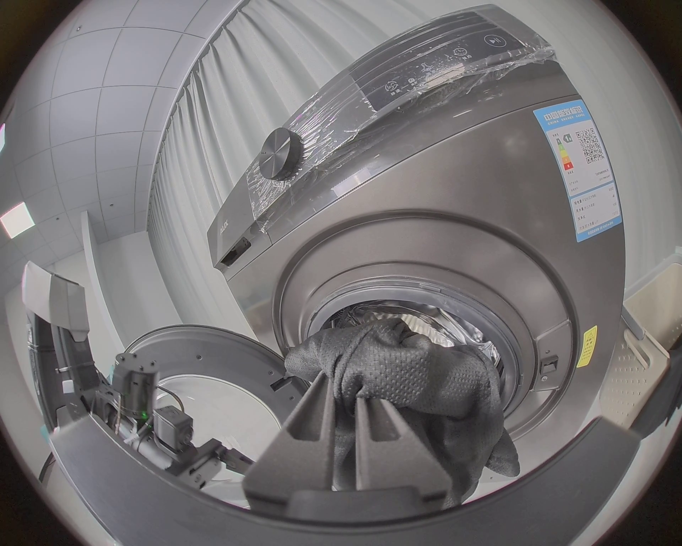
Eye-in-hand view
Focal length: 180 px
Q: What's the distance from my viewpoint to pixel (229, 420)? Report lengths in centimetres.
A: Roughly 26.3 centimetres from the viewpoint.
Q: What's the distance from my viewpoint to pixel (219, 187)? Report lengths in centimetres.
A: Roughly 106.5 centimetres from the viewpoint.
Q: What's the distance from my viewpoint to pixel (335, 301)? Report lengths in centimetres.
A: Roughly 23.4 centimetres from the viewpoint.
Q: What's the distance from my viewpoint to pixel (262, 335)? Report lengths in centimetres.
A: Roughly 37.0 centimetres from the viewpoint.
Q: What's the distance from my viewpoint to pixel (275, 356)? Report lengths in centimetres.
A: Roughly 32.4 centimetres from the viewpoint.
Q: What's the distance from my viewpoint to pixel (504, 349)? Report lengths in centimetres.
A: Roughly 14.9 centimetres from the viewpoint.
